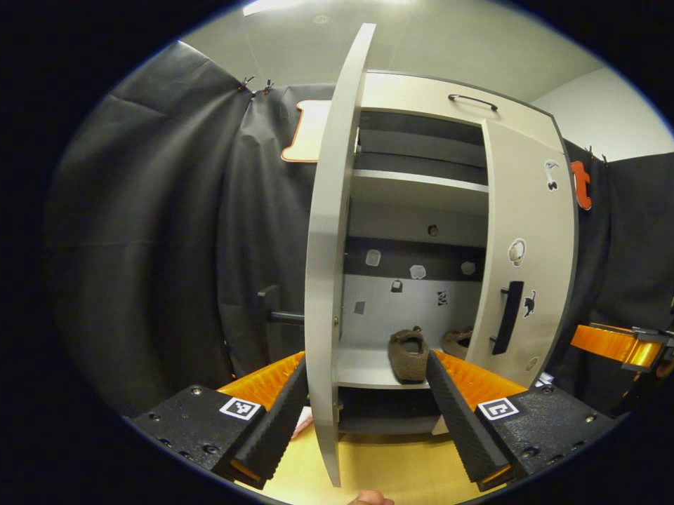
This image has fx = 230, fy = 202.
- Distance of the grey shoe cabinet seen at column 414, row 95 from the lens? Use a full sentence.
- The range from the camera to the grey shoe cabinet seen at column 414, row 95 is 13.4 in.
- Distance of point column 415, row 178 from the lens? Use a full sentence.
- The range from the camera to point column 415, row 178 is 14.2 in.
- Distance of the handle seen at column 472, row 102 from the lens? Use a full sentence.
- The range from the camera to the handle seen at column 472, row 102 is 12.5 in.
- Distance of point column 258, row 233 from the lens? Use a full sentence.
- The range from the camera to point column 258, row 233 is 27.7 in.
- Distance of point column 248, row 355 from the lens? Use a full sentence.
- The range from the camera to point column 248, row 355 is 27.5 in.
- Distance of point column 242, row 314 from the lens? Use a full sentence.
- The range from the camera to point column 242, row 314 is 27.2 in.
